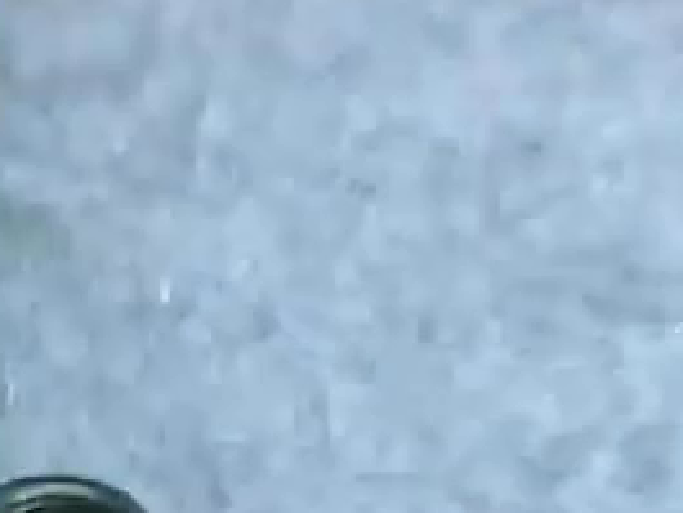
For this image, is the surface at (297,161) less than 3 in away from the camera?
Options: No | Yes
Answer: No
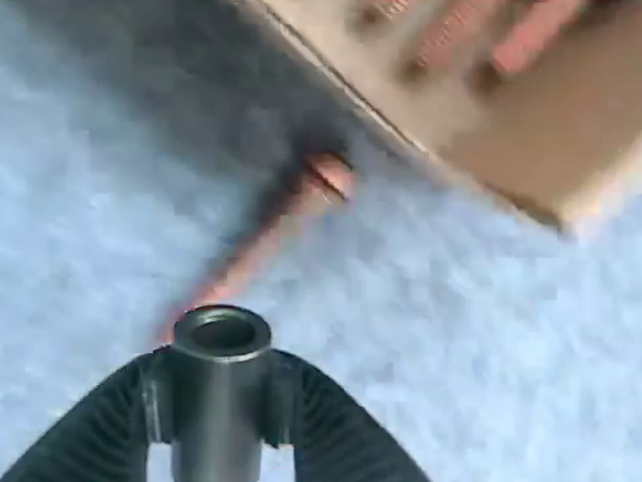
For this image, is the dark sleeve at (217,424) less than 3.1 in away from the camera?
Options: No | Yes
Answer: No
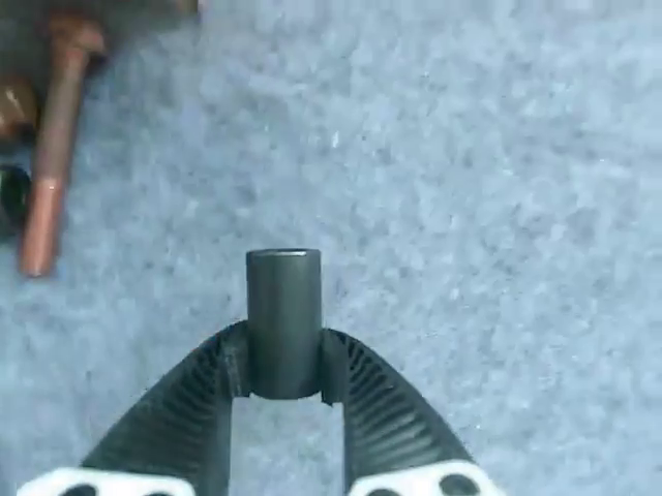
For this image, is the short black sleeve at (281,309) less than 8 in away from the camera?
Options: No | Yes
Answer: Yes
